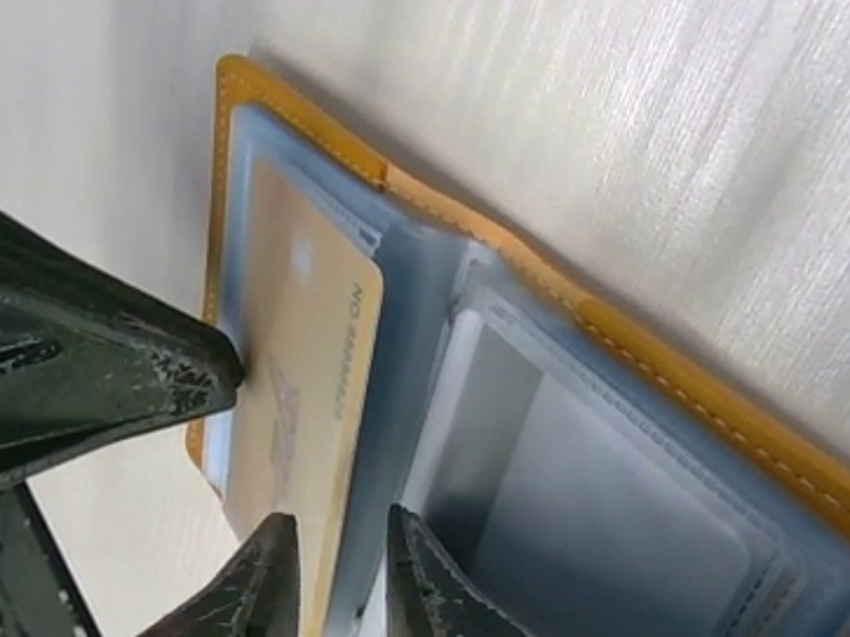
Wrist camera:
To blur out the part of the card holder located at (625, 504) for privacy, which half of the image should I blur, left or right?
Answer: right
After turning this image 90 degrees to the left, is the card holder located at (625, 504) in the top or bottom half?
Answer: top
